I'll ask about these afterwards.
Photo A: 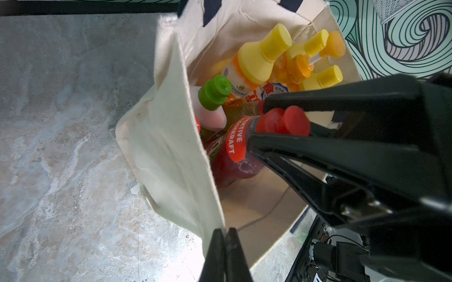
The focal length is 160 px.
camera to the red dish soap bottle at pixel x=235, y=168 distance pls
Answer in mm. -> roughly 169 mm
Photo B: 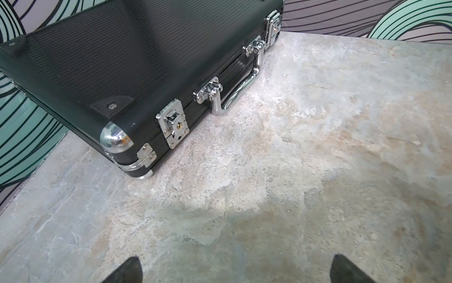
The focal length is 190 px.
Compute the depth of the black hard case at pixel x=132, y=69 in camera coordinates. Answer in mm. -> roughly 184 mm
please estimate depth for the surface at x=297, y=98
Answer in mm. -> roughly 248 mm
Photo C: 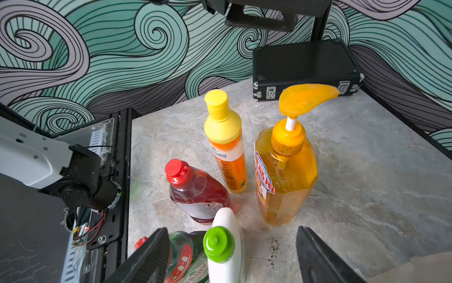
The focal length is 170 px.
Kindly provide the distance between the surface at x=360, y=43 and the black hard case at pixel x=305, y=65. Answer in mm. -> roughly 180 mm
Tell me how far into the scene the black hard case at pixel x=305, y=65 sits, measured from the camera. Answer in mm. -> roughly 505 mm
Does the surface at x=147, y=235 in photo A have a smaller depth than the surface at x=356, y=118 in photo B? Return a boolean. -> false
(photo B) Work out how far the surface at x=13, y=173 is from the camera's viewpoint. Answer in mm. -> roughly 220 mm
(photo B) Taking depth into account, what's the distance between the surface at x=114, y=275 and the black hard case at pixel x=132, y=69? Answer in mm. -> roughly 160 mm
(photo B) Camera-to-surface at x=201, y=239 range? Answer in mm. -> roughly 155 mm
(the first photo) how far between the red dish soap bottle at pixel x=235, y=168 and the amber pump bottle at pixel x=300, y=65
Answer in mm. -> roughly 183 mm
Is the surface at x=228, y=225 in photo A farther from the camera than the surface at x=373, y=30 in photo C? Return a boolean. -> false
